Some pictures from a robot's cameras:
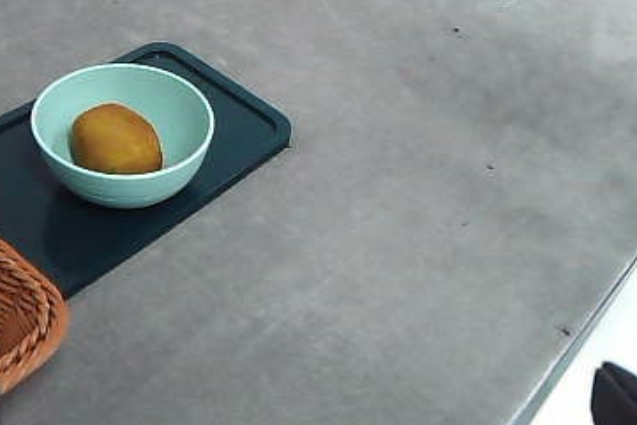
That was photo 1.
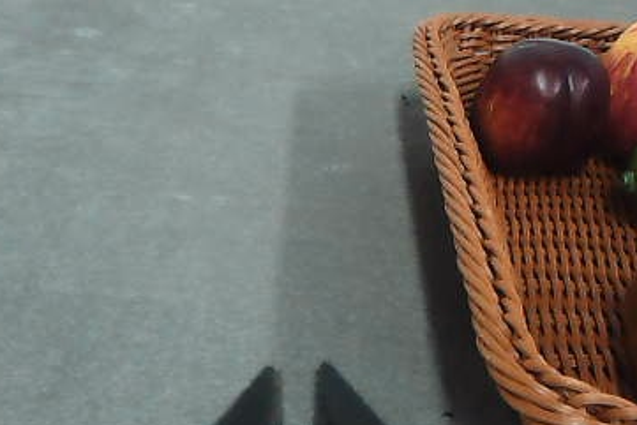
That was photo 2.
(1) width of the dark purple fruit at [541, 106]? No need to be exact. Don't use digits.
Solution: six centimetres
